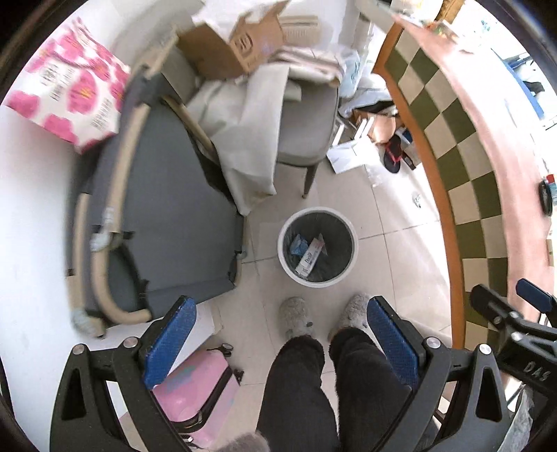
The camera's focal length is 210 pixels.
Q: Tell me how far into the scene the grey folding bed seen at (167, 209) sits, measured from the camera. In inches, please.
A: 14.2
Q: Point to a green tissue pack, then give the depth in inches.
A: Can't see any green tissue pack.
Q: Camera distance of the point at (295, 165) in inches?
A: 21.2
